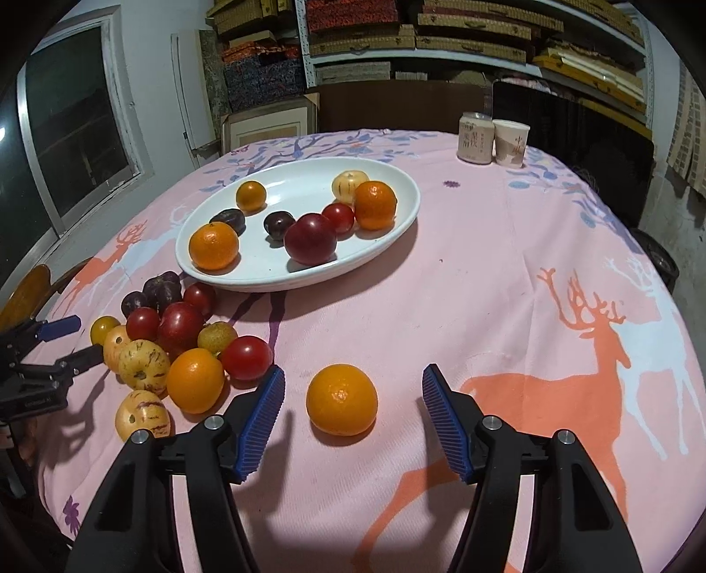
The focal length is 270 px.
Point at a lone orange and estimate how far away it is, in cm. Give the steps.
Pixel: (342, 399)
Endpoints: (305, 400), (378, 400)
Apparent span = 378 - 305 = 73 px
Physical span ≈ 3.5 cm
Distance = focal length * physical span / apparent span = 270 * 3.5 / 73 = 12.9 cm
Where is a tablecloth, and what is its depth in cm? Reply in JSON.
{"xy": [507, 273], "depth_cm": 19.8}
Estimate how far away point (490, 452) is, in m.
0.062
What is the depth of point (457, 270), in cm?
21.0
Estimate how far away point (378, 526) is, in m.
0.094
